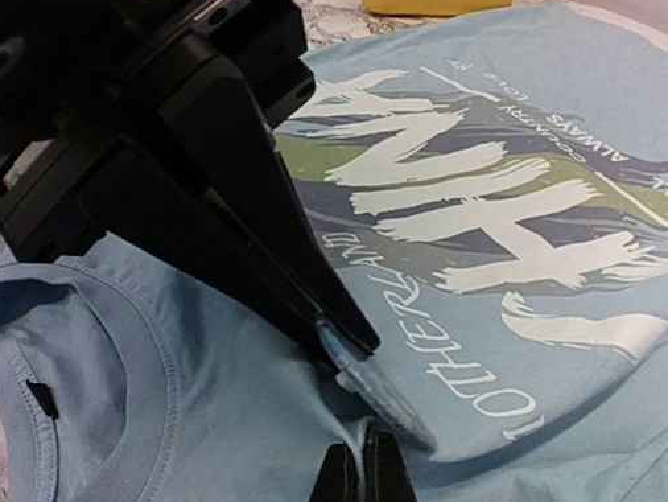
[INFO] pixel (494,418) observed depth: 13.0cm.
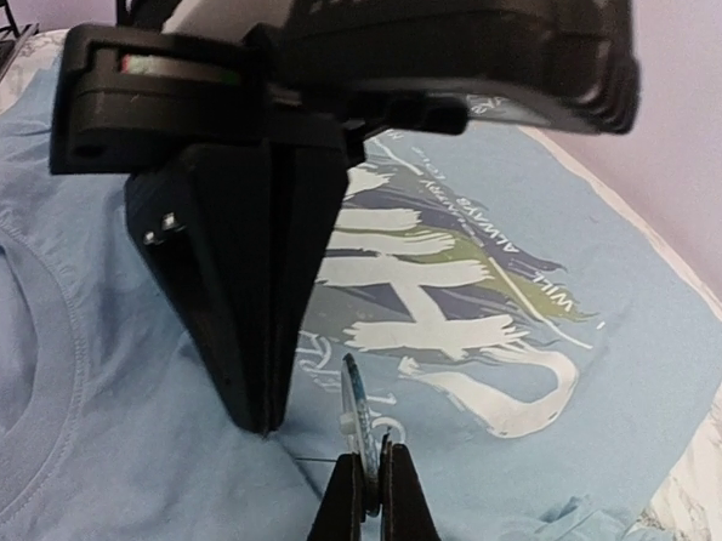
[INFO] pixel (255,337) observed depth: 10.3cm.
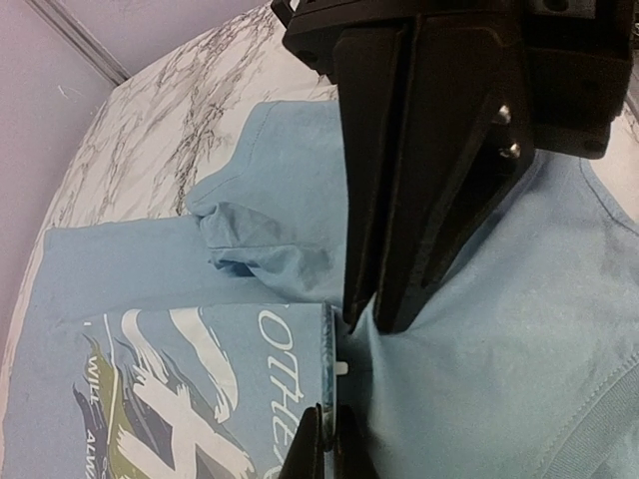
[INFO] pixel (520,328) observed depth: 11.7cm.
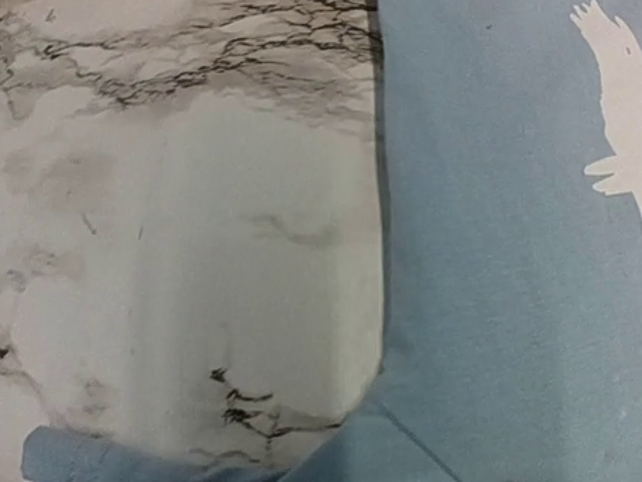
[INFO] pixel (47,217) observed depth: 12.1cm.
